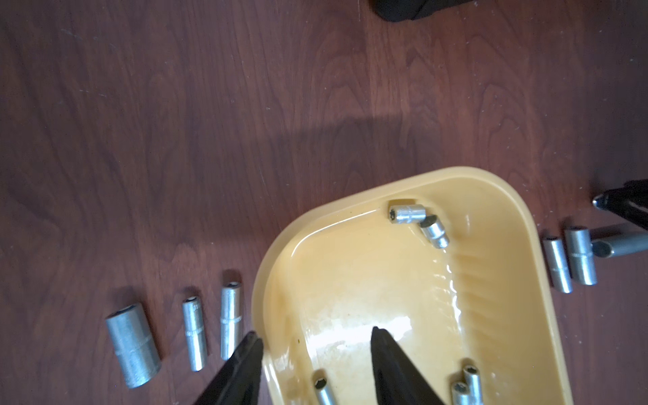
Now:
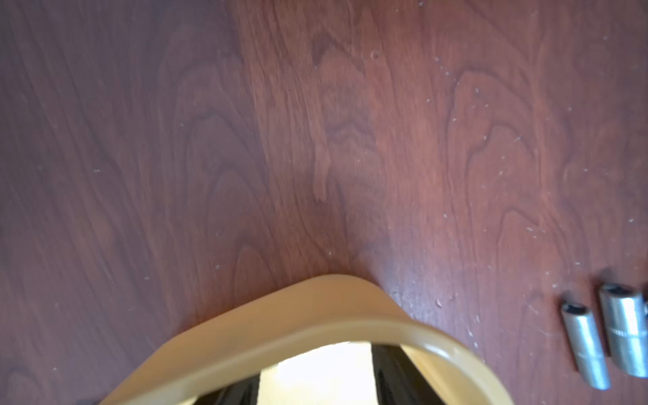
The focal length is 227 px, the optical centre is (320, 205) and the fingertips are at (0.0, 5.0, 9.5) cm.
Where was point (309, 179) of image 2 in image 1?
[397, 134]
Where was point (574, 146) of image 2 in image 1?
[548, 137]
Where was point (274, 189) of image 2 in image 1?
[375, 137]
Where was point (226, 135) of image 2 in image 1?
[351, 99]
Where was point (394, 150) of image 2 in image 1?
[448, 124]
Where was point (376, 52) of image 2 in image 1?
[441, 65]
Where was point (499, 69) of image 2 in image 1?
[508, 86]
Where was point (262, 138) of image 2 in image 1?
[372, 104]
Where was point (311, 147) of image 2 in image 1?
[400, 114]
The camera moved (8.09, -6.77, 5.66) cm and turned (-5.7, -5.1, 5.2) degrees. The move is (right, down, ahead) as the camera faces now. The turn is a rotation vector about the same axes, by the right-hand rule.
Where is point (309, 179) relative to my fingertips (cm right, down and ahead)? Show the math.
In image 1: (397, 134)
Lens distortion: small
Without the rotation = (397, 134) rotated by (5.7, 5.1, -5.2) degrees = (415, 97)
Parallax in x = 415 - 309 = 106 px
Pixels from centre = 415 - 320 = 95 px
Depth = (focal length * move right - pixels from centre * move ahead) / parallax = (227 * 8.09 - 95 * 5.66) / 106 = (1836.43 - 537.7) / 106 = 1298.73 / 106 = 12.3 cm
Right of the camera = (x - centre x) * depth / focal length = (309 - 320) * 12.3 / 227 = -0.6 cm
Down from the camera = (y - centre y) * depth / focal length = (179 - 205) * 12.3 / 227 = -1.4 cm
Offset = (right, down, depth) - fingertips = (-0.6, -1.4, 12.3) - (0.0, 5.0, 9.5) = (-0.6, -6.4, 2.8) cm
Would the fingertips close on that exact spot? no
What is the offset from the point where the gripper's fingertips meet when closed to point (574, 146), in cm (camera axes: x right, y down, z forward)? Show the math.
In image 1: (548, 137)
Lens distortion: small
Without the rotation = (548, 137) rotated by (5.7, 5.1, -5.2) degrees = (595, 78)
Parallax in y = 78 - 146 = -68 px
Pixels from centre = 78 - 205 = -127 px
Depth = (focal length * move down - pixels from centre * move ahead) / parallax = (227 * (-6.77) - (-127) * 5.66) / (-68) = (-1536.79 - (-718.82)) / (-68) = -817.97 / (-68) = 12.0 cm
Right of the camera ~ 13.5 cm
Down from the camera ~ -3.0 cm
Offset = (right, down, depth) - fingertips = (13.5, -3.0, 12.0) - (0.0, 5.0, 9.5) = (13.5, -8.0, 2.5) cm
Would the fingertips close on that exact spot? no
